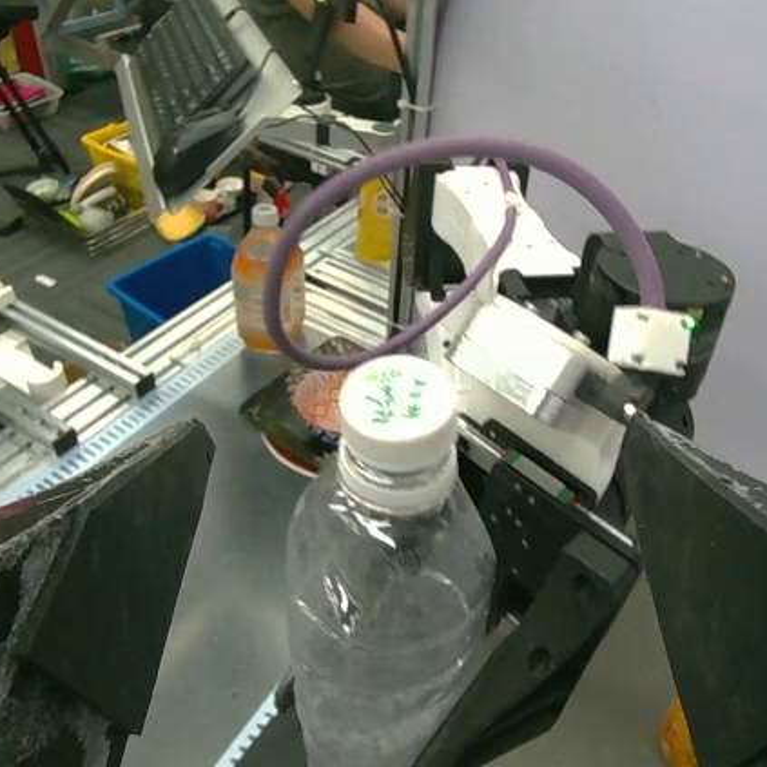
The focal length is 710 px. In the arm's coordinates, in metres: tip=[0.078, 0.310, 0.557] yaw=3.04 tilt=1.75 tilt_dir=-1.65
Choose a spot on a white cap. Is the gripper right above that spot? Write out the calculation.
White cap: pixel (396, 399)
Going straight down, the gripper lands at: (395, 590)
Gap right in the picture ≈ -0.003 m
Gap up in the picture ≈ 0.024 m
Picture right, in the arm's axes = (cos(yaw), sin(yaw)) = (cos(3.04), sin(3.04)) = (-0.995, 0.101)
Picture up, in the arm's axes = (-sin(yaw), cos(yaw)) = (-0.101, -0.995)
Move = gap right × picture right + gap up × picture up = -0.003 × (-0.995, 0.101) + 0.024 × (-0.101, -0.995) = (0.001, -0.024) m
Target = tip + move = (0.078, 0.310) + (0.001, -0.024) = (0.079, 0.286) m
Distance to move = √(0.001² + (-0.024)²) = 0.024 m
Lined up (within 0.02 m)? 0.024 ≥ 0.02, so no
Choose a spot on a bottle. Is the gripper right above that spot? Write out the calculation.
Bottle: pixel (388, 550)
Going straight down, the gripper lands at: (395, 590)
Gap right in the picture ≈ -0.002 m
Gap up in the picture ≈ 0.006 m
Picture right, in the arm's axes = (cos(yaw), sin(yaw)) = (cos(3.04), sin(3.04)) = (-0.995, 0.101)
Picture up, in the arm's axes = (-sin(yaw), cos(yaw)) = (-0.101, -0.995)
Move = gap right × picture right + gap up × picture up = -0.002 × (-0.995, 0.101) + 0.006 × (-0.101, -0.995) = (0.001, -0.006) m
Target = tip + move = (0.078, 0.310) + (0.001, -0.006) = (0.079, 0.304) m
Distance to move = √(0.001² + (-0.006)²) = 0.006 m
Lined up (within 0.02 m)? 0.006 < 0.02, so yes
